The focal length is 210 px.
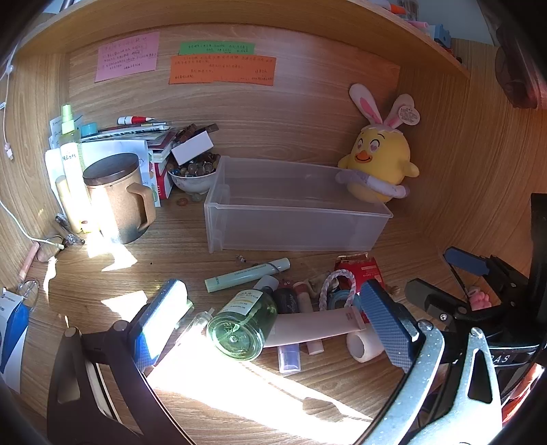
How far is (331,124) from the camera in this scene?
442 mm

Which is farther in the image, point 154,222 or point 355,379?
point 154,222

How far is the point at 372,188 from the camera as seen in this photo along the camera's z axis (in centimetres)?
36.7

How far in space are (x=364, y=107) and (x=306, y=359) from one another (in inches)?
19.20

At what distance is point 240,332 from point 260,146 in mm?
396

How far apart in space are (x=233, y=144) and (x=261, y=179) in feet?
0.366

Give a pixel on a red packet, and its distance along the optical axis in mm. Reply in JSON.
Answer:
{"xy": [359, 270], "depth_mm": 247}

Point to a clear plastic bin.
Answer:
(294,226)

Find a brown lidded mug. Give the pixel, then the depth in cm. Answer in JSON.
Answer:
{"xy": [118, 195], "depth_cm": 21.4}

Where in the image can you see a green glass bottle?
(244, 325)

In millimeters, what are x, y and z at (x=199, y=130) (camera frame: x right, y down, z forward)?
(-134, -164, 337)

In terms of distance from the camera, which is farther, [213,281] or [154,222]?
[154,222]

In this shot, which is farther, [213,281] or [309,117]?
[309,117]

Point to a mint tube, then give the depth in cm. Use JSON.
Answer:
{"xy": [246, 274], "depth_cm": 24.0}

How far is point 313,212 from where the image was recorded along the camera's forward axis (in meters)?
0.254

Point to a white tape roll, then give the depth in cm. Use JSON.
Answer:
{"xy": [364, 345], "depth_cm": 15.7}

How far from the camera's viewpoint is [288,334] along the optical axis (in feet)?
0.540

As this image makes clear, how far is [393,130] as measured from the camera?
1.192 feet

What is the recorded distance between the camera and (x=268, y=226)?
0.263 metres

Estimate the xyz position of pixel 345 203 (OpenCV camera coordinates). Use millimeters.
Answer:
(152, -38, 426)

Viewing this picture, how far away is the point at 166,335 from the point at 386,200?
1.448ft

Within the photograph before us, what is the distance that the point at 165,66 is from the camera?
28.4 cm

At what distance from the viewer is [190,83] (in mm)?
323
